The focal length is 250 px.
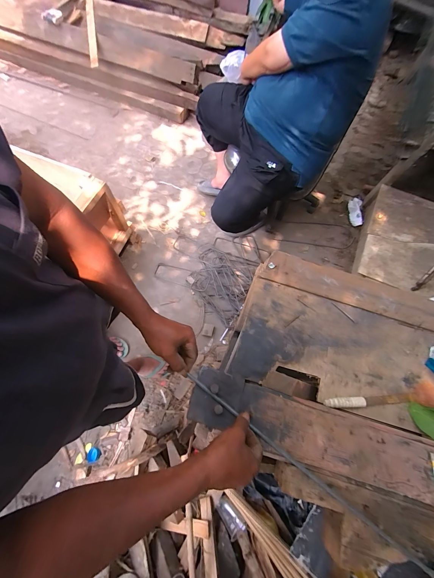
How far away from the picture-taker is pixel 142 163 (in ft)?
5.582

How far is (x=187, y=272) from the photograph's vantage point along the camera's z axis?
1.411 meters

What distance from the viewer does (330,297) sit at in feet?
1.973

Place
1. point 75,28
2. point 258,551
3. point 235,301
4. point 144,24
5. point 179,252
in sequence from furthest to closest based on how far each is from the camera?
point 144,24
point 75,28
point 179,252
point 235,301
point 258,551

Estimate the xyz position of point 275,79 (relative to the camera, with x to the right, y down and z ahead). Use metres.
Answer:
(0.213, -0.762, 0.892)

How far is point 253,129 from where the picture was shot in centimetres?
102.0

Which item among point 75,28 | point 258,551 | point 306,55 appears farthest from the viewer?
point 75,28

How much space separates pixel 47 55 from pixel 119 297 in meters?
2.492

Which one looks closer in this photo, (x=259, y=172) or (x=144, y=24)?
(x=259, y=172)

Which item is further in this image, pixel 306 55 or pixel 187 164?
pixel 187 164

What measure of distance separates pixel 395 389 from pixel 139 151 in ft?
6.288

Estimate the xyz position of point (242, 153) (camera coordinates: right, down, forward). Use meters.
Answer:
(0.113, -0.587, 1.064)

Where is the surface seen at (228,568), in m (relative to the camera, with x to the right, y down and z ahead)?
(0.034, 0.822, 0.721)

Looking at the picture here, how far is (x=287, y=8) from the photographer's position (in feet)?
3.302

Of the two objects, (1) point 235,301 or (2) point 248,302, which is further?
(1) point 235,301

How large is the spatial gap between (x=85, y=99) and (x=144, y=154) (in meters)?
0.715

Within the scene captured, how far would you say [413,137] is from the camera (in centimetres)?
114.1

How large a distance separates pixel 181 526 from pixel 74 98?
2.683 m

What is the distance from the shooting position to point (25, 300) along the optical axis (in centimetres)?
23.7

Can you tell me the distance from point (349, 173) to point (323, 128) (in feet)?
3.001

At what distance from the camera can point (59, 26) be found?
1738mm

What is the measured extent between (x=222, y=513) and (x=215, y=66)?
98.84 inches

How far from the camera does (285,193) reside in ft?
3.502
